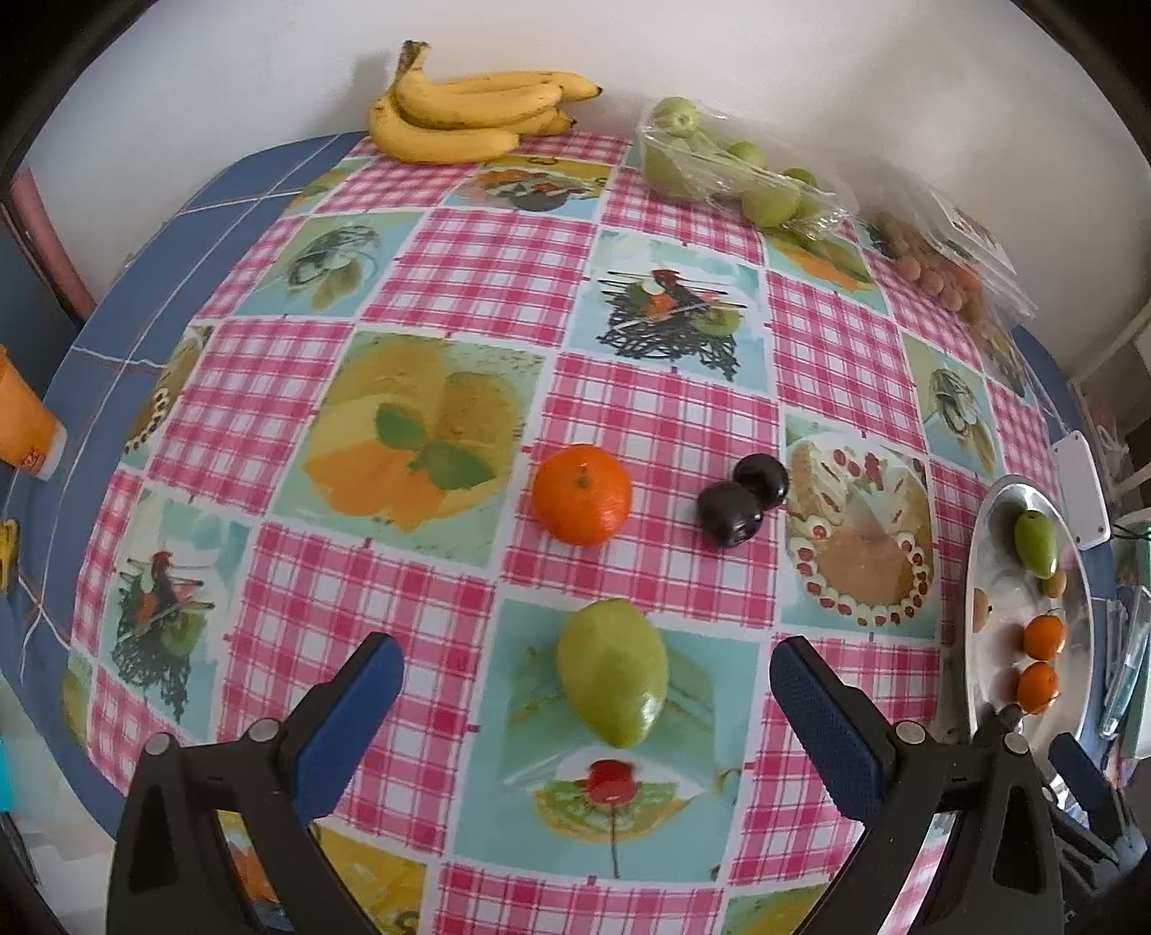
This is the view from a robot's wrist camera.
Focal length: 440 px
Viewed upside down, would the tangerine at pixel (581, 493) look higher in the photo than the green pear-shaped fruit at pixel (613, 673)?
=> No.
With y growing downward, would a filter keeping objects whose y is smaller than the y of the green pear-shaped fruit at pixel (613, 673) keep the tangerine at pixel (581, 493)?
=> Yes.
